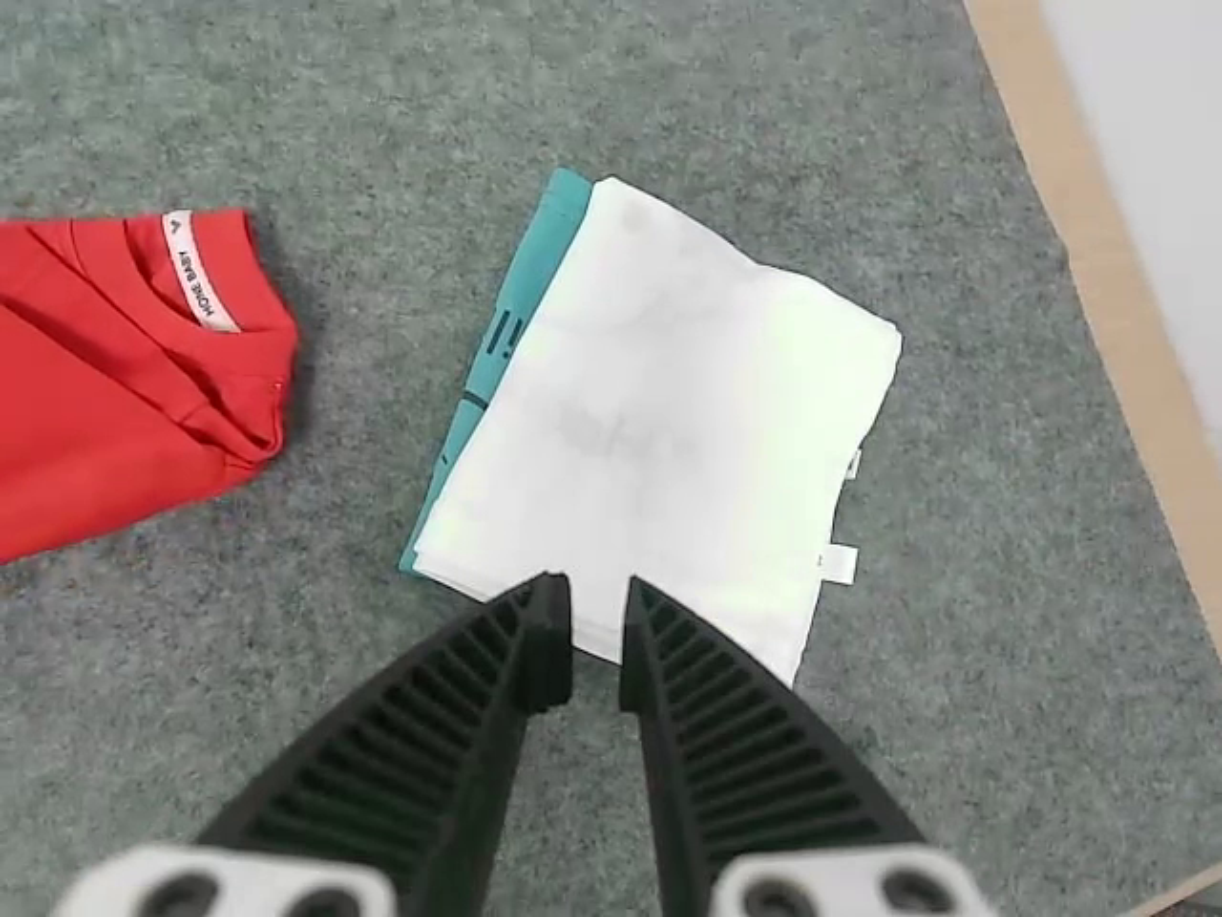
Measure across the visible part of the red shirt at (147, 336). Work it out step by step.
Real span ≈ 10.8 cm
Endpoints: (147, 216), (147, 514)
Span in the image = 514 − 216 = 298 px
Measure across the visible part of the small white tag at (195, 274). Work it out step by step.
Real span ≈ 4.8 cm
Endpoints: (170, 212), (220, 332)
Span in the image = √((220 − 170)² + (332 − 212)²) = 130 px
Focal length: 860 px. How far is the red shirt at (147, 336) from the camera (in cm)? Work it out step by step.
Depth = focal length × real span / span in the image = 860 × 10.8 / 298 = 31.2 cm
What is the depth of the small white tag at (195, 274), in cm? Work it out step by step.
Depth = focal length × real span / span in the image = 860 × 4.8 / 130 = 31.8 cm
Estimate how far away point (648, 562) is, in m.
0.307
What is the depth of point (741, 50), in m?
0.420
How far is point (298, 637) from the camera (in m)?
0.299
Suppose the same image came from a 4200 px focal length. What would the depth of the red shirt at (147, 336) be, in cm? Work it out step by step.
Depth = focal length × real span / span in the image = 4200 × 10.8 / 298 = 152.2 cm
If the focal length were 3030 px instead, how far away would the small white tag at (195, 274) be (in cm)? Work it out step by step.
Depth = focal length × real span / span in the image = 3030 × 4.8 / 130 = 111.9 cm
